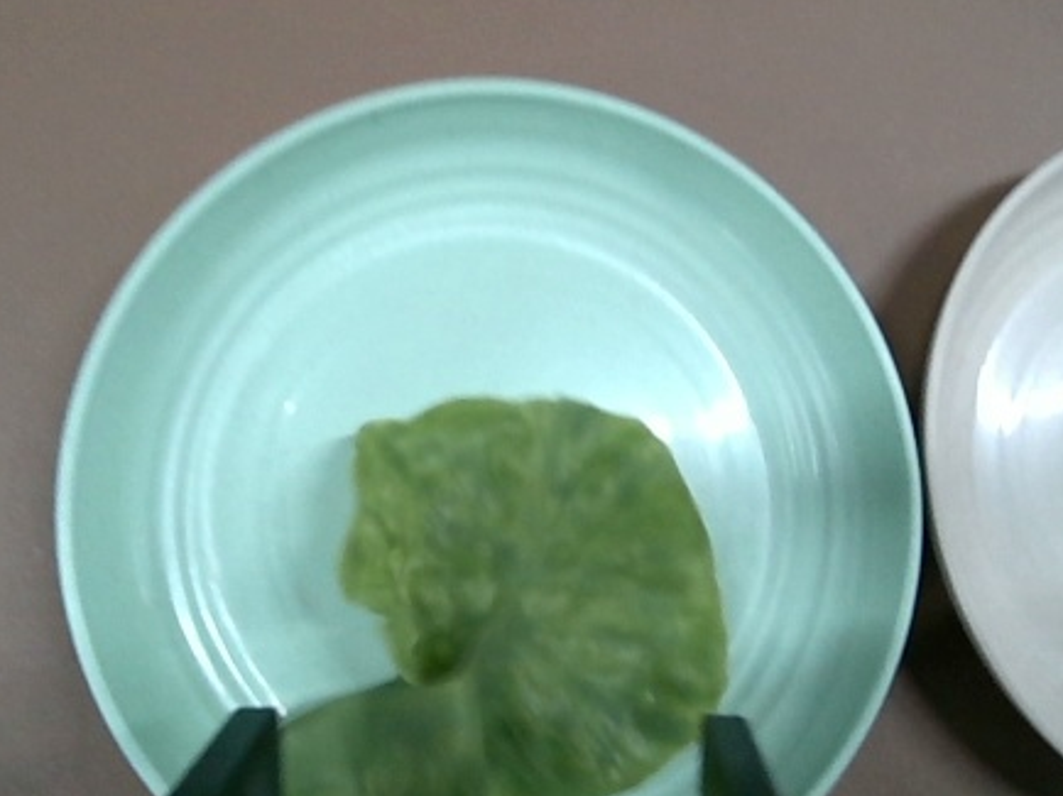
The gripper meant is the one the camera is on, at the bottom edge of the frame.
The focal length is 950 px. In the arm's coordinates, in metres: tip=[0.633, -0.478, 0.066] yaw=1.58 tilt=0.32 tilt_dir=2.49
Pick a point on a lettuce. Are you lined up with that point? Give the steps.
Lettuce: at (527, 544)
Going straight down, the gripper lands at: (465, 740)
Error right in the picture ≈ 0.015 m
Error up in the picture ≈ 0.042 m
Picture right, in the arm's axes = (cos(yaw), sin(yaw)) = (cos(1.58), sin(1.58)) = (-0.009, 1.000)
Picture up, in the arm's axes = (-sin(yaw), cos(yaw)) = (-1.000, -0.009)
Move = error right · picture right + error up · picture up = 0.015 · (-0.009, 1.000) + 0.042 · (-1.000, -0.009) = (-0.042, 0.015) m
New position = tip + move = (0.633, -0.478) + (-0.042, 0.015) = (0.591, -0.463) m
Distance to move = √((-0.042)² + 0.015²) = 0.045 m
Lined up (within 0.02 m)? 0.045 ≥ 0.02, so no
